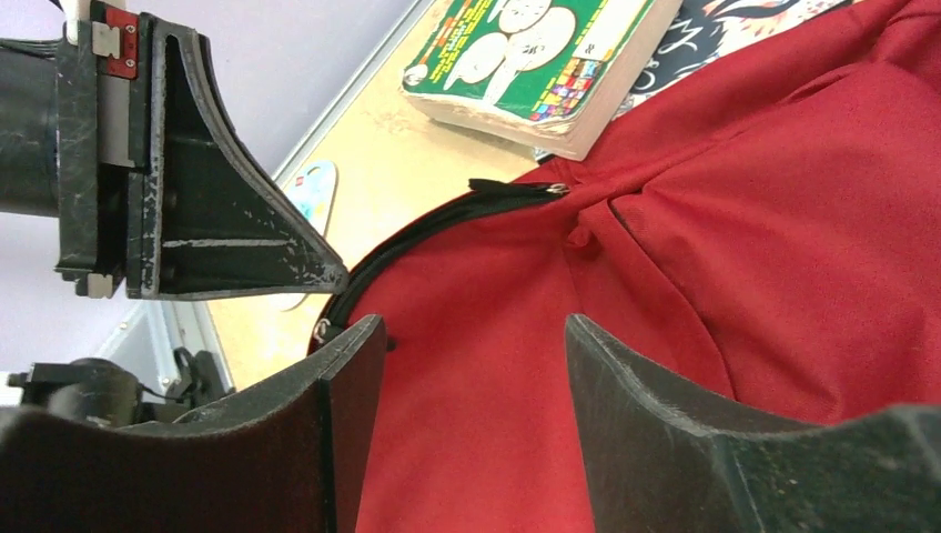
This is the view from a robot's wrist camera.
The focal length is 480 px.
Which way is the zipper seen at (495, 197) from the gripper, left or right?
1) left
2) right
2
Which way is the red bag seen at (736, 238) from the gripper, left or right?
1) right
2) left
1
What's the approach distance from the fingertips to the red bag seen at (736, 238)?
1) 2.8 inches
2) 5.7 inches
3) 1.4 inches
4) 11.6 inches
1
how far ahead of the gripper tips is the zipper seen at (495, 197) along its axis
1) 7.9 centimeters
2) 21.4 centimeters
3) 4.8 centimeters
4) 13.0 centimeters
4
